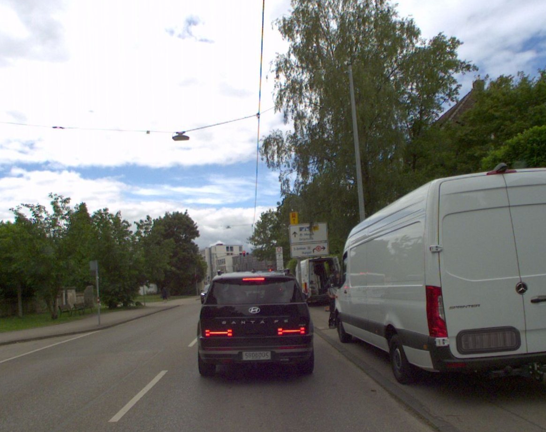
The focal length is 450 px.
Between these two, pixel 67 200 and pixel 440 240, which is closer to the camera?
pixel 440 240

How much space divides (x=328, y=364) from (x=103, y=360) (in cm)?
471

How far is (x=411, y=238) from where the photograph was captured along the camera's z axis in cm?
583

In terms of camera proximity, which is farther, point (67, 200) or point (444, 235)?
point (67, 200)

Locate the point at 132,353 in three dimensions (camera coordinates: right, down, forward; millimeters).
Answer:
(-3182, 3072, 9833)

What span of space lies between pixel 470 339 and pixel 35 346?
42.8 feet

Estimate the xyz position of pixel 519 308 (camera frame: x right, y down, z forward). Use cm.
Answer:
(271, 102, 507)

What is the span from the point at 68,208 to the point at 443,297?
73.4 feet

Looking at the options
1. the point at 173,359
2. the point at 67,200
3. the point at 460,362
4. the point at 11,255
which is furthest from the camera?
the point at 11,255

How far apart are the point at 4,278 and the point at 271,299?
2529 cm

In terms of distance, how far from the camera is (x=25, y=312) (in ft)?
104

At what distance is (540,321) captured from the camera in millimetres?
5090

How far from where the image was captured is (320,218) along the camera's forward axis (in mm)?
26888

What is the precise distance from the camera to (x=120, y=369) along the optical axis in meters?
7.91

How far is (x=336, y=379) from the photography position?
22.3ft

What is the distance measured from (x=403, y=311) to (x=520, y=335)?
1.36 m

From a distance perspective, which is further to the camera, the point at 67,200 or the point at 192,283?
the point at 192,283

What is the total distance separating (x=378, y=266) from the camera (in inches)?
285

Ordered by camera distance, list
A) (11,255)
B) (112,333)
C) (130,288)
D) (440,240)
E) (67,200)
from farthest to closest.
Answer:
1. (130,288)
2. (11,255)
3. (67,200)
4. (112,333)
5. (440,240)

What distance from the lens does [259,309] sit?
655cm

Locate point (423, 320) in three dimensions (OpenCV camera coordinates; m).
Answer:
(1.76, 1.22, 5.32)

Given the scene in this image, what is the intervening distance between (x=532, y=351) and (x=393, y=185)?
15.5 metres

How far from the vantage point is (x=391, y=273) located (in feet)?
21.2
